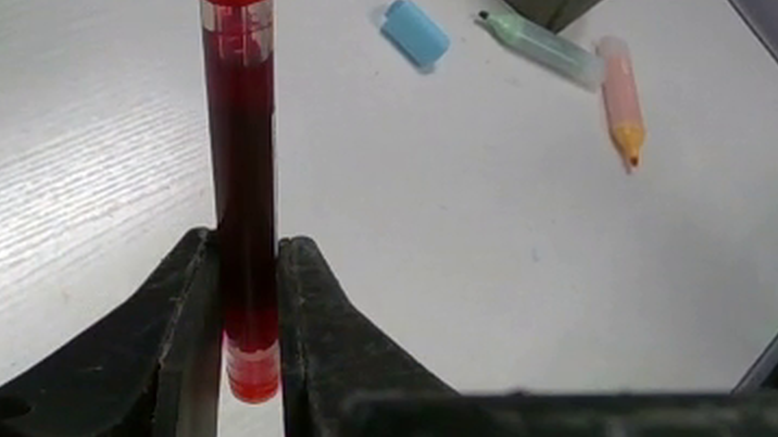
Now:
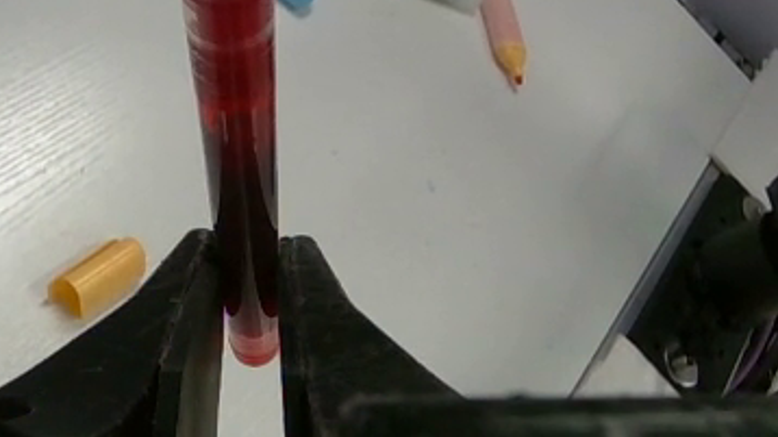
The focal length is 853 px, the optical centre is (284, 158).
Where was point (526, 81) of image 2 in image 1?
[642, 164]
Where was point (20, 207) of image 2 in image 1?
[141, 219]
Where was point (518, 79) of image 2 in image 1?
[633, 160]
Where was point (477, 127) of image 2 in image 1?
[587, 202]
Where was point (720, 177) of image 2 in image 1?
out of view
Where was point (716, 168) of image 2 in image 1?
out of view
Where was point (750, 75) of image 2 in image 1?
out of view
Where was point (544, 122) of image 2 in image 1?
[656, 207]
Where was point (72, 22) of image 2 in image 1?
hidden
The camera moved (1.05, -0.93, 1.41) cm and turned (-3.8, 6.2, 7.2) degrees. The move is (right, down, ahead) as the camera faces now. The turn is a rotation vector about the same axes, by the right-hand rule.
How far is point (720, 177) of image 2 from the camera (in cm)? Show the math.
In image 1: out of view, so can't triangulate
Depth: about 63.8 cm
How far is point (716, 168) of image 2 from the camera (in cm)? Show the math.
In image 1: out of view, so can't triangulate
Depth: about 64.7 cm
